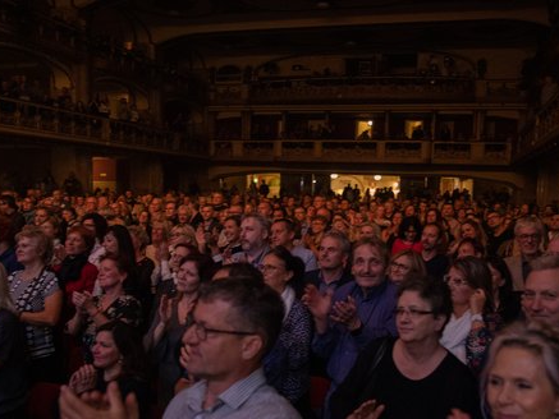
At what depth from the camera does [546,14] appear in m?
19.9

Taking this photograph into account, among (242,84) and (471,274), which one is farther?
(242,84)

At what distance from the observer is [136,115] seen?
20157 millimetres

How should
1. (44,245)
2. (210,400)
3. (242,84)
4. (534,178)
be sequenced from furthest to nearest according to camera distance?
(242,84), (534,178), (44,245), (210,400)

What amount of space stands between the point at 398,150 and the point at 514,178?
17.5ft

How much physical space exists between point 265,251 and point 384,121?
21.3 metres

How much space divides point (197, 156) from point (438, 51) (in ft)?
43.7

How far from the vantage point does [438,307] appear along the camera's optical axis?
2.24 m

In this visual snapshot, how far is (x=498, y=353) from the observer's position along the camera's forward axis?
1.73m

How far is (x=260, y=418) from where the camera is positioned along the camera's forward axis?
162cm

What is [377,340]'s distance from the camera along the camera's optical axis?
234 centimetres

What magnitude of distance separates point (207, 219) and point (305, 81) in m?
18.2

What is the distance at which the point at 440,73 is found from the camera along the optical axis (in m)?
24.2

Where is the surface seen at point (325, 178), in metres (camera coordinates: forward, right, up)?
(24.96, 2.35, 1.60)

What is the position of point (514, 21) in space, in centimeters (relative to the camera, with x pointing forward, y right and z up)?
(2046, 997, 799)

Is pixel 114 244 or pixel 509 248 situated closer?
pixel 114 244

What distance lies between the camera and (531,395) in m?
1.61

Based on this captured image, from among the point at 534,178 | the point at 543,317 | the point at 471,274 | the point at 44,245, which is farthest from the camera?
the point at 534,178

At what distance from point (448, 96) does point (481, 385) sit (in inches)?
906

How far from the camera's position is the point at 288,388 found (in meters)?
2.74

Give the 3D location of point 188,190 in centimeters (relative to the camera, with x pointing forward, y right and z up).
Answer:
(2554, -466, 96)

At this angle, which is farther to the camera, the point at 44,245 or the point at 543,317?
the point at 44,245

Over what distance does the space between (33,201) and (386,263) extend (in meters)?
9.07
